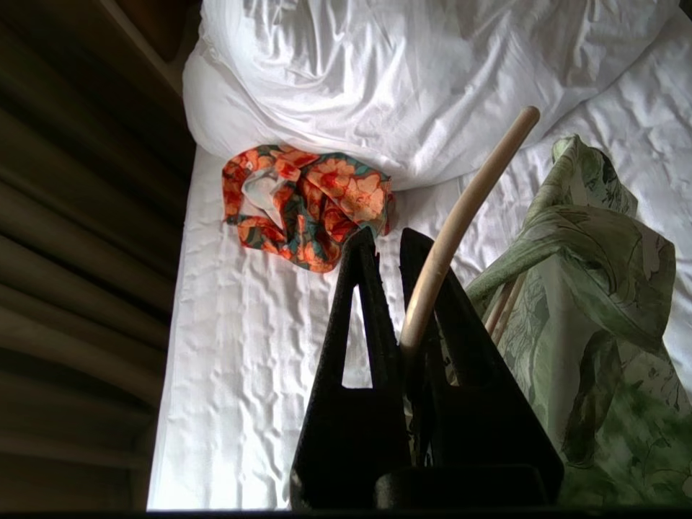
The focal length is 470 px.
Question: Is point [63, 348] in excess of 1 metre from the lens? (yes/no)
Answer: Yes.

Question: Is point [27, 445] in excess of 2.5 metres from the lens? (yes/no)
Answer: No.

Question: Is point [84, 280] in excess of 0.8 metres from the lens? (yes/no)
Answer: Yes.

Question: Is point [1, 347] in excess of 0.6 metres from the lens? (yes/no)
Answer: Yes.

